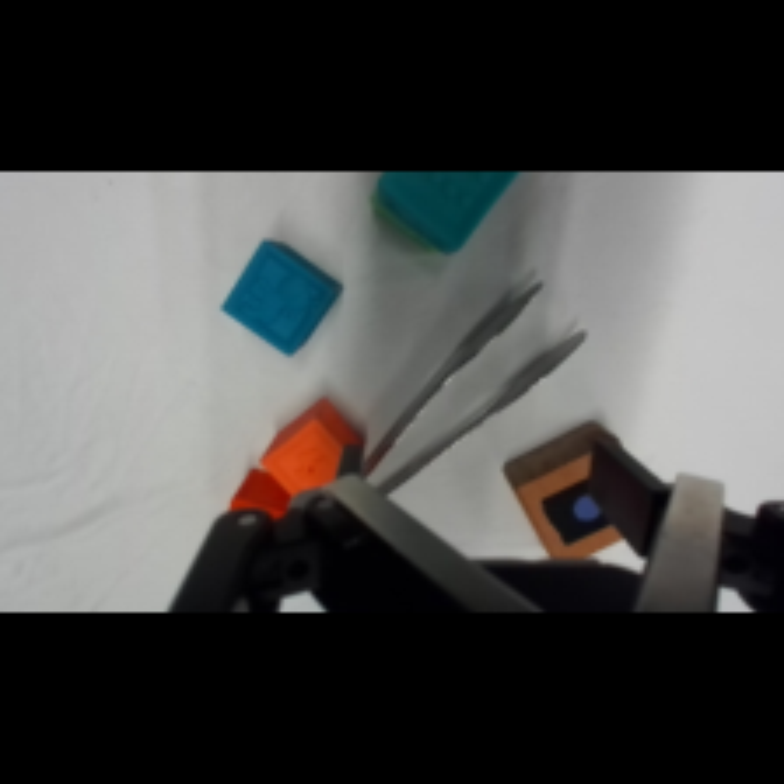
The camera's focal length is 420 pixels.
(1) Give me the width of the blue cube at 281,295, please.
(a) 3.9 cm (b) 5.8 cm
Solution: b
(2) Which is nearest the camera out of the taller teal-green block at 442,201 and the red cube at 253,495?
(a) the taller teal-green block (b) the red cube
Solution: a
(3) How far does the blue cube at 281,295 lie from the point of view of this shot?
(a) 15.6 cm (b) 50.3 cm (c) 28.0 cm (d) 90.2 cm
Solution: c
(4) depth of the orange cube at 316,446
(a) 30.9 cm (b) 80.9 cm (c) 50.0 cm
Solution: a
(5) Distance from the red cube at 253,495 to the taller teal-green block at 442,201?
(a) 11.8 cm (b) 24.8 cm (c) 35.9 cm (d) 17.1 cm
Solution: b
